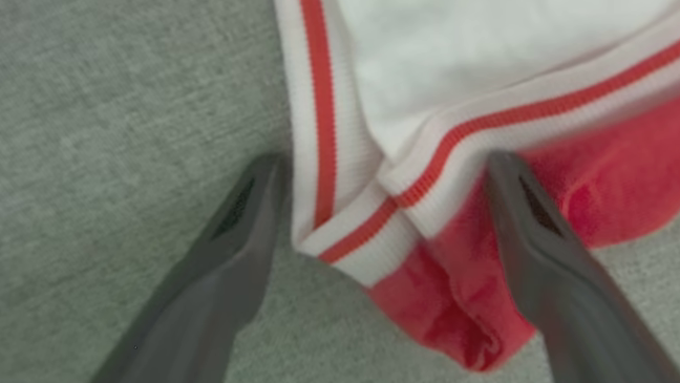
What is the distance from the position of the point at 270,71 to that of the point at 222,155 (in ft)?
0.057

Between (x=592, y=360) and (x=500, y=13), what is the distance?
56 millimetres

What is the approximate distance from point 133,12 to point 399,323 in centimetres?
7.9

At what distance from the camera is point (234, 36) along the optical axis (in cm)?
8.3

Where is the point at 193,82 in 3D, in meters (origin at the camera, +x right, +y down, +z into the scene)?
(-0.024, -0.018, 0.085)

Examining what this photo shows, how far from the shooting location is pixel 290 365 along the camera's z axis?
0.112 metres

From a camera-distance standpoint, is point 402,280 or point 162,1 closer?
point 162,1

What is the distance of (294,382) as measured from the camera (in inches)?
4.51

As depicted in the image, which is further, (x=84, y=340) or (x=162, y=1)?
(x=84, y=340)

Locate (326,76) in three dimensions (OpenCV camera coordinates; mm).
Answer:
(-2, -20, 87)

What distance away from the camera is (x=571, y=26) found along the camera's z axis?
88 millimetres

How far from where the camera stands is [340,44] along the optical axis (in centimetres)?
8.6

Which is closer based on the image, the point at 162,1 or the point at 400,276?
the point at 162,1

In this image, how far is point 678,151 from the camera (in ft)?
0.321

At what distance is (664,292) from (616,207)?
3.2 cm

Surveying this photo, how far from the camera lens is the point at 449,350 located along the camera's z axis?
0.369ft

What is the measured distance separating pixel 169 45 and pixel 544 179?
0.237 feet

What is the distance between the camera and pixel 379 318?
0.110m

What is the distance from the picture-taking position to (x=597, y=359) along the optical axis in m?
0.066

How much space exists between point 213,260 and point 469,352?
63 millimetres

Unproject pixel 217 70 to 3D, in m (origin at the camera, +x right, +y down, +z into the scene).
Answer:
(-0.020, -0.020, 0.085)
